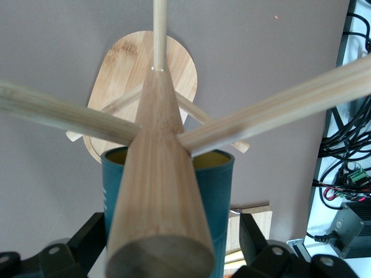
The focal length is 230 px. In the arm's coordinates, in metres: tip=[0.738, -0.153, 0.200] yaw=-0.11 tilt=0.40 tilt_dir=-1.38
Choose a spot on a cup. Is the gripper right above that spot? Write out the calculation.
Cup: at (223, 197)
Going straight down, the gripper lands at: (163, 122)
Gap right in the image ~ 0.026 m
Gap up in the image ~ 0.051 m (as if seen from straight overhead; perspective puts the point's pixel below the landing spot)
Image right, in the arm's axes = (cos(yaw), sin(yaw)) = (cos(-0.11), sin(-0.11)) = (0.994, -0.110)
Image up, in the arm's axes = (-sin(yaw), cos(yaw)) = (0.110, 0.994)
Move = gap right * image right + gap up * image up = 0.026 * (0.994, -0.110) + 0.051 * (0.110, 0.994) = (0.031, 0.048) m
Target = tip + move = (0.738, -0.153) + (0.031, 0.048) = (0.769, -0.105) m
Length of the move = sqrt(0.031**2 + 0.048**2) = 0.057 m
Lined up (within 0.02 m)? 0.057 >= 0.02, so no
